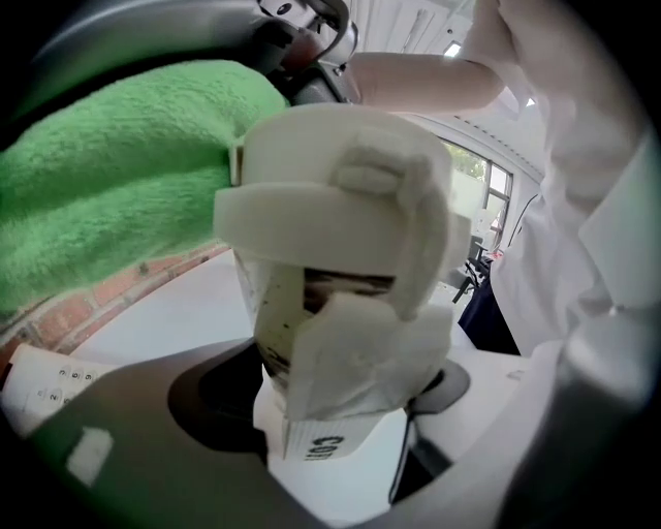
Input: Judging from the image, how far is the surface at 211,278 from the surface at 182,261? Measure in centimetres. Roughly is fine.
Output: Just about 11 centimetres.
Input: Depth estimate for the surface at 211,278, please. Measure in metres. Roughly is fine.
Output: About 0.30 metres from the camera.
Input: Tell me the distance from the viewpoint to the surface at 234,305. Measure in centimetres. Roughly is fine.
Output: 24 centimetres, roughly.
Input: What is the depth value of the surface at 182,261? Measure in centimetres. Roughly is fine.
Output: About 30 centimetres.
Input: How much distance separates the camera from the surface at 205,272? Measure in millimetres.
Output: Approximately 320 millimetres.
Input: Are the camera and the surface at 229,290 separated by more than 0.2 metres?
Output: Yes
